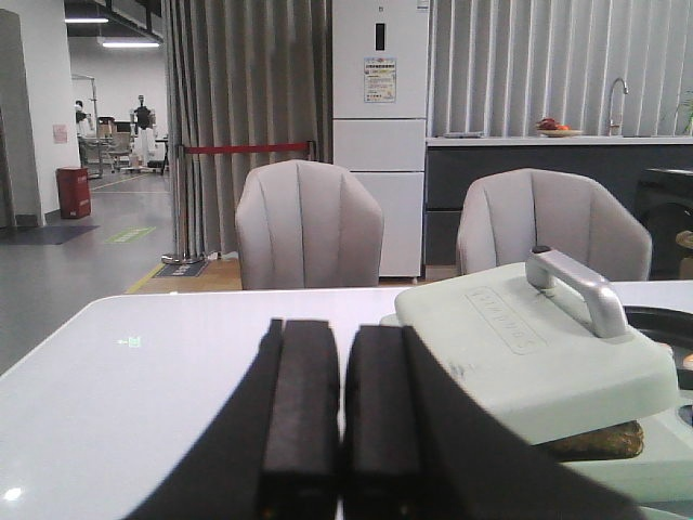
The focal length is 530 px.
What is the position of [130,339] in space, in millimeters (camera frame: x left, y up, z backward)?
(291, -139, -717)

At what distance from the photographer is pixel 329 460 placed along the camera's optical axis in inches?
2.97

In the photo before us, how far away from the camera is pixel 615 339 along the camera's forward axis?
0.39m

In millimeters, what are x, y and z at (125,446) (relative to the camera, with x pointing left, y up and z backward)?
(199, -188, -478)

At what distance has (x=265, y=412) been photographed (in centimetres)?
8.1

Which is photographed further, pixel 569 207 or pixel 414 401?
pixel 569 207

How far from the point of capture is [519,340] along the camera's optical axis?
0.42m

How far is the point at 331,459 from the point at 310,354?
0.03 metres

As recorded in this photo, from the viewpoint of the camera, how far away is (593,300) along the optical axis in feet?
1.31

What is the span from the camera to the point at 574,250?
1381mm

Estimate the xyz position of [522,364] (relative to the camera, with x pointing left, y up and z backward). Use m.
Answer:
(-0.127, -0.094, -0.388)

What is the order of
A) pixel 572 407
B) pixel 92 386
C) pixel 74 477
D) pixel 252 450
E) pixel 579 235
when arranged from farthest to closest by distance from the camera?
pixel 579 235
pixel 92 386
pixel 74 477
pixel 572 407
pixel 252 450

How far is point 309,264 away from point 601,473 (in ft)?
4.74

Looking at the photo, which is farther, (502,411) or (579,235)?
(579,235)

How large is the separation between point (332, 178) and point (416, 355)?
169.0 cm

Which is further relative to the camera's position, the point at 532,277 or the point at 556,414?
the point at 532,277

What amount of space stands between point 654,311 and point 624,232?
2.620ft

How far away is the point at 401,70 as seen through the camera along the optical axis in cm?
312.1

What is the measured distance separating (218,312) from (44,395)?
0.28m

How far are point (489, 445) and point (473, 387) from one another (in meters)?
0.32

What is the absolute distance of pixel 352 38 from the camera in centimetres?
307.5

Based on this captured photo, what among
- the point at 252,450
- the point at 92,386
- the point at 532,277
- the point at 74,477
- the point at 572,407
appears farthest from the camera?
the point at 92,386

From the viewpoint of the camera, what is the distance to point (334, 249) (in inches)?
69.43
